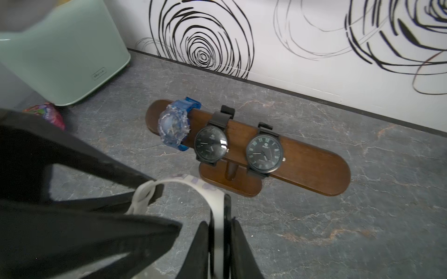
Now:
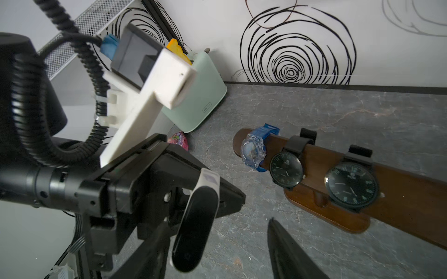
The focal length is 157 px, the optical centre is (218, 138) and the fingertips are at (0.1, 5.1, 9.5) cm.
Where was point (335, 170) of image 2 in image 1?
[254, 142]
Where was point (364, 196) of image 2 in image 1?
[273, 162]
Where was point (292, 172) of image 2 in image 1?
[217, 147]
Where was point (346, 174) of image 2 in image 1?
[261, 144]
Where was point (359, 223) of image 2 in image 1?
[256, 187]
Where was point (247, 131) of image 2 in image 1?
[166, 103]
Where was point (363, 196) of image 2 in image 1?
[273, 161]
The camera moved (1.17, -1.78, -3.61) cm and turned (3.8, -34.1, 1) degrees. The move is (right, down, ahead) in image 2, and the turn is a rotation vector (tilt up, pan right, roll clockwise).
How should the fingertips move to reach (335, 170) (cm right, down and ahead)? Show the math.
In image 1: (254, 142)
Lens distortion: small
Without the rotation = (254, 142) rotated by (-3.8, 34.1, -1) degrees = (387, 155)
Parallax in x = 387 − 335 = 52 px
Pixels from centre = 387 − 218 = 169 px
Depth = (focal length × move right − pixels from centre × move ahead) / parallax = (157 × 1.17 − 169 × (-3.61)) / 52 = (183.69 − (-610.09)) / 52 = 793.78 / 52 = 15.3 cm
Right of the camera ≈ 11.5 cm
Down from the camera ≈ 2.9 cm
From the fingertips = (right, down, depth) − fingertips = (11.5, 2.9, 15.3) − (0.1, 5.1, 9.5) = (11.4, -2.2, 5.8) cm
Would the fingertips close on that exact spot? no
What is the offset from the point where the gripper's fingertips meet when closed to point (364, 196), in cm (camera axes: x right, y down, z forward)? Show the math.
In image 1: (273, 162)
Lens distortion: small
Without the rotation = (273, 162) rotated by (-3.8, 34.1, -1) degrees = (433, 188)
Parallax in x = 433 − 364 = 69 px
Pixels from centre = 433 − 218 = 215 px
Depth = (focal length × move right − pixels from centre × move ahead) / parallax = (157 × 1.17 − 215 × (-3.61)) / 69 = (183.69 − (-776.15)) / 69 = 959.84 / 69 = 13.9 cm
Right of the camera ≈ 13.0 cm
Down from the camera ≈ 4.8 cm
From the fingertips = (right, down, depth) − fingertips = (13.0, 4.8, 13.9) − (0.1, 5.1, 9.5) = (12.9, -0.3, 4.4) cm
Would the fingertips close on that exact spot? no
